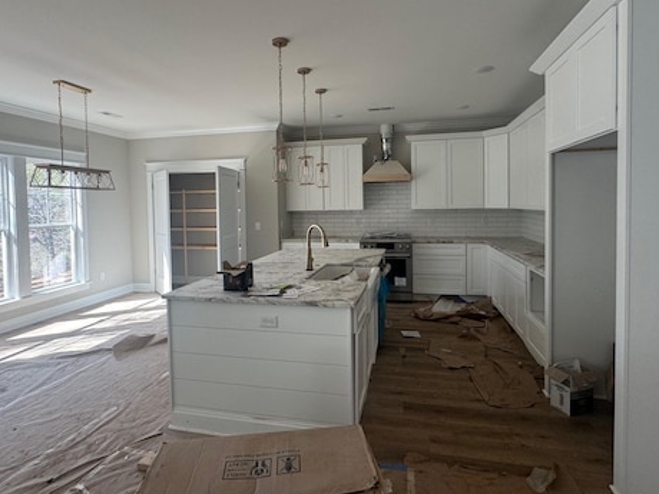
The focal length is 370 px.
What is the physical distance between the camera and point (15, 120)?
172 inches

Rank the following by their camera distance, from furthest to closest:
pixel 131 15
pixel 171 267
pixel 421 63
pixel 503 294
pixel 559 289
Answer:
pixel 171 267, pixel 503 294, pixel 421 63, pixel 559 289, pixel 131 15

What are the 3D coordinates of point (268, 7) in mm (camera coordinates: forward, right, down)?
(2184, -380, -1504)

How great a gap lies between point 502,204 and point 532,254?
1240mm

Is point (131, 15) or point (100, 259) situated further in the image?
point (100, 259)

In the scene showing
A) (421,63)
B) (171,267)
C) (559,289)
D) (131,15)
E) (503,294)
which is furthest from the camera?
(171,267)

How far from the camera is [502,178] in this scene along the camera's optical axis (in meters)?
4.90

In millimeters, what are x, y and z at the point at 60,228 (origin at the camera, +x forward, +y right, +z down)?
(5140, -3732, -290)

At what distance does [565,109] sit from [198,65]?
2.85 meters

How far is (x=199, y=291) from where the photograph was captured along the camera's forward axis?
2409mm

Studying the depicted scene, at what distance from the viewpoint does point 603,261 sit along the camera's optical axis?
258 cm

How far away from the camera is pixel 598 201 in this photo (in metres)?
2.52

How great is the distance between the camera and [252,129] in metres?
5.65

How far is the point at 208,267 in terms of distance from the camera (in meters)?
6.65

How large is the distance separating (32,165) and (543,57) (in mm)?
5666

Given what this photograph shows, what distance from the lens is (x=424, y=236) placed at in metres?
5.85

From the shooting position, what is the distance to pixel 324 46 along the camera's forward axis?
275cm

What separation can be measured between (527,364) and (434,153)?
316cm

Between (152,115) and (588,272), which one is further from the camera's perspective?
(152,115)

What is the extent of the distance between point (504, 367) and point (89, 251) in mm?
5592

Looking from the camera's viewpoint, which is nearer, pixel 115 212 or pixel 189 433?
pixel 189 433

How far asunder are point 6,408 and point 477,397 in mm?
3449

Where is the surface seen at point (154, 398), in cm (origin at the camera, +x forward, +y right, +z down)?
(290, -132, 112)
